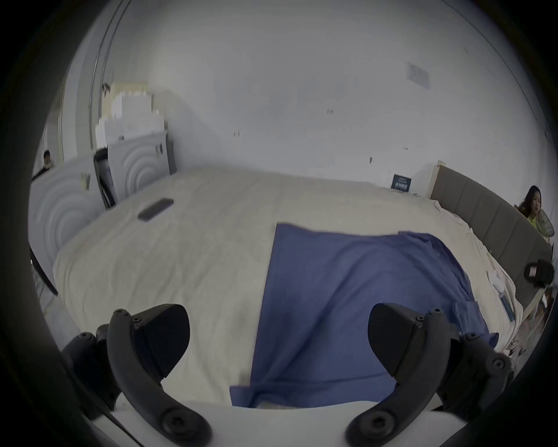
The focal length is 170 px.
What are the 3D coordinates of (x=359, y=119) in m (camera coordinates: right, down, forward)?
(0.544, -0.705, 0.885)

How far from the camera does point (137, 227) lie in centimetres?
45.3

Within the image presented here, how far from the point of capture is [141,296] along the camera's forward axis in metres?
0.253

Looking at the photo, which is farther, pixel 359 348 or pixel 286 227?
pixel 286 227

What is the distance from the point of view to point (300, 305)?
0.291 metres

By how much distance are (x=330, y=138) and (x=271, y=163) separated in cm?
45.6

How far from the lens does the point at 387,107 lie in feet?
2.582

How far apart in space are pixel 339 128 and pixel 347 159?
8.82 inches

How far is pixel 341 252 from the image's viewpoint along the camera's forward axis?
419 mm

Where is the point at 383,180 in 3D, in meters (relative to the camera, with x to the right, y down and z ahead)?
(0.789, -0.330, 1.066)

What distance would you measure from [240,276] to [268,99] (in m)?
1.113

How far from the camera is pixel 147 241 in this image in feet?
1.314

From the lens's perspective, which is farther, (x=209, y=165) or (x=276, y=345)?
(x=209, y=165)

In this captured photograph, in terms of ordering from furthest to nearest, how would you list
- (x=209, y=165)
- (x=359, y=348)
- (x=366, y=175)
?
(x=209, y=165)
(x=366, y=175)
(x=359, y=348)

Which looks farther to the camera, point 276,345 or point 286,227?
point 286,227

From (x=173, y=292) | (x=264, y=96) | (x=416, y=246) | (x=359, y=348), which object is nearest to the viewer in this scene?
(x=359, y=348)

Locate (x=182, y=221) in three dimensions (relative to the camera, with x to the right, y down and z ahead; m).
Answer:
(-0.329, -0.007, 0.499)

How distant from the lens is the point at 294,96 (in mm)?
879

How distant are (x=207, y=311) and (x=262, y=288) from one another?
119 millimetres

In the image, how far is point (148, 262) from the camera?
33.7 centimetres

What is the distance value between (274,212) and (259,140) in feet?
2.474

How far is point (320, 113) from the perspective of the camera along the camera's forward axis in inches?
36.06

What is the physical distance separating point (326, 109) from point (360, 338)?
1182 millimetres
